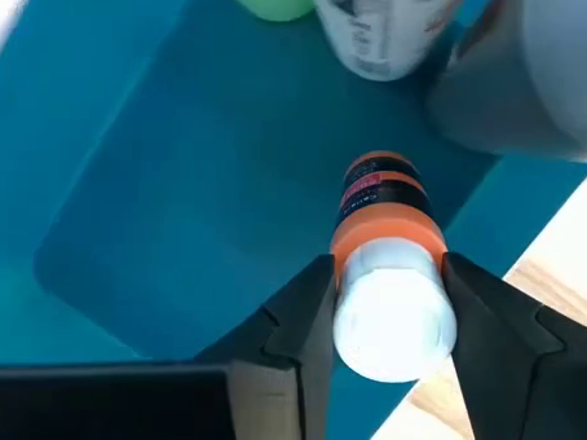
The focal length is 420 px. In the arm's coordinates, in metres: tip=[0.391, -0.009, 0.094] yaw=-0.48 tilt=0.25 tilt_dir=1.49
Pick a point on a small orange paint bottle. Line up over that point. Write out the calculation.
Small orange paint bottle: at (394, 324)
Going straight down, the gripper lands at: (398, 275)
Gap right in the image ~ -0.001 m
Gap up in the image ~ -0.005 m
Image right, in the arm's axes = (cos(yaw), sin(yaw)) = (cos(-0.48), sin(-0.48)) = (0.887, -0.462)
Image up, in the arm's axes = (-sin(yaw), cos(yaw)) = (0.462, 0.887)
Move = gap right * image right + gap up * image up = -0.001 * (0.887, -0.462) + (-0.005) * (0.462, 0.887) = (-0.003, -0.004) m
Target = tip + move = (0.391, -0.009) + (-0.003, -0.004) = (0.388, -0.013) m
Distance to move = sqrt((-0.003)**2 + (-0.004)**2) = 0.005 m
Lined up to begin with (within 0.02 m)? 0.005 < 0.02, so yes
